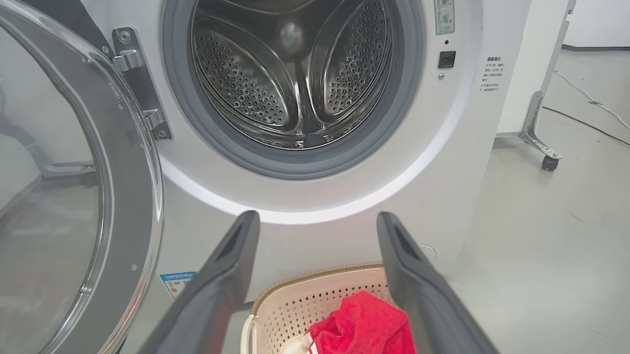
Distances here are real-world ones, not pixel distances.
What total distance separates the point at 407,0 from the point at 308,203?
0.312 meters

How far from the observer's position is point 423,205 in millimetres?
482

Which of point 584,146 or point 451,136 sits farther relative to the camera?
point 584,146

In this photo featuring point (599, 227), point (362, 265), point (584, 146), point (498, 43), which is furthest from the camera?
point (584, 146)

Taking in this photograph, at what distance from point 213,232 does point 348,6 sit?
1.673ft

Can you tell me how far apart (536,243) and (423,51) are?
616mm

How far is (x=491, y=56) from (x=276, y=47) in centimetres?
46.6

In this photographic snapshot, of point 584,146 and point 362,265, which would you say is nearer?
point 362,265

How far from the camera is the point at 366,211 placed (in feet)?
1.559

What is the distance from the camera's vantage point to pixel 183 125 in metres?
0.393

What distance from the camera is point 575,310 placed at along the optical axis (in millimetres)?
548

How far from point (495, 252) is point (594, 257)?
22.8 centimetres

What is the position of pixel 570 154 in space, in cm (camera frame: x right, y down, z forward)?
(94.6, -8.4, 104.4)

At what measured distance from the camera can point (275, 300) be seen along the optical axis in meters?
0.472

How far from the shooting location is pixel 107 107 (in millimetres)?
226

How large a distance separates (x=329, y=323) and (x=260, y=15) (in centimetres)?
61.6

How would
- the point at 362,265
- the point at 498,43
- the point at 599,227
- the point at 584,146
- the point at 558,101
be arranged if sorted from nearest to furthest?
the point at 498,43
the point at 362,265
the point at 599,227
the point at 584,146
the point at 558,101

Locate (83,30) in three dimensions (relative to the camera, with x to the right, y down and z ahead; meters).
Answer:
(-0.209, -0.132, 0.262)

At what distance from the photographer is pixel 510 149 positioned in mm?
1101

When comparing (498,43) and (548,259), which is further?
(548,259)

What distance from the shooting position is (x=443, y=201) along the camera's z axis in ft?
1.584

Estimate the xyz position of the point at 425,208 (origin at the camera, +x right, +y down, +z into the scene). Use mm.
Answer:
(183, 54, 488)

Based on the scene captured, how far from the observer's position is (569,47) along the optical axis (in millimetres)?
2591
